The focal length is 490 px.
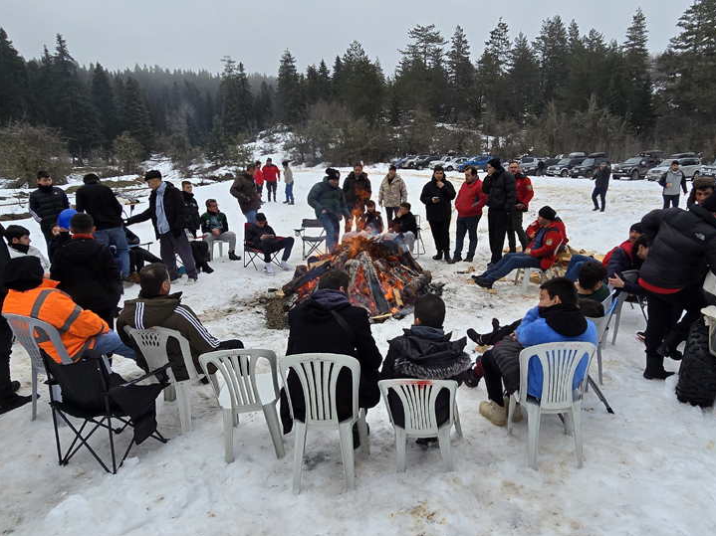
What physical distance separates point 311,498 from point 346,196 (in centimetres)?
777

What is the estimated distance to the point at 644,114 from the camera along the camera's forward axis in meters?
45.3

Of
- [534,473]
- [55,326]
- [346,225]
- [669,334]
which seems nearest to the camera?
[534,473]

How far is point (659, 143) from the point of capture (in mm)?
43462

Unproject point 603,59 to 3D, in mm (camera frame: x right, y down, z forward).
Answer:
(25810, -21790, 49696)

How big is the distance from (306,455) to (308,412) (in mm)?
651

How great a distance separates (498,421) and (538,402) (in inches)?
23.6

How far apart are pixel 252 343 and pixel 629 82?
52681 mm

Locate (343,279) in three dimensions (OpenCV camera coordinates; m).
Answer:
(-0.10, 0.10, 3.96)

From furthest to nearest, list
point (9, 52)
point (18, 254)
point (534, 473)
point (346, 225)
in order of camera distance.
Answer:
1. point (9, 52)
2. point (346, 225)
3. point (18, 254)
4. point (534, 473)

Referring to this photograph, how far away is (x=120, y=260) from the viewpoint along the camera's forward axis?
788 centimetres

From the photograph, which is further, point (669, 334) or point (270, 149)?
point (270, 149)

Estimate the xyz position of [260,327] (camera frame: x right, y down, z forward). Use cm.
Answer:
(-122, 78, 650)

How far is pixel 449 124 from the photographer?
202 feet

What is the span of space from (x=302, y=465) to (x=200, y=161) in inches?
2247

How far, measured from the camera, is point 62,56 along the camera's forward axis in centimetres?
6349

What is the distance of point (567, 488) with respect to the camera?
116 inches

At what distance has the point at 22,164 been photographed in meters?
25.8

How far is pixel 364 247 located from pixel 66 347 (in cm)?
427

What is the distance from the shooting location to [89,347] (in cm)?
396

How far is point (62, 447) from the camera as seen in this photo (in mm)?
3890

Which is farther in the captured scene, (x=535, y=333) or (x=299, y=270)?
(x=299, y=270)

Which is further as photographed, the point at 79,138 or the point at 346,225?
the point at 79,138
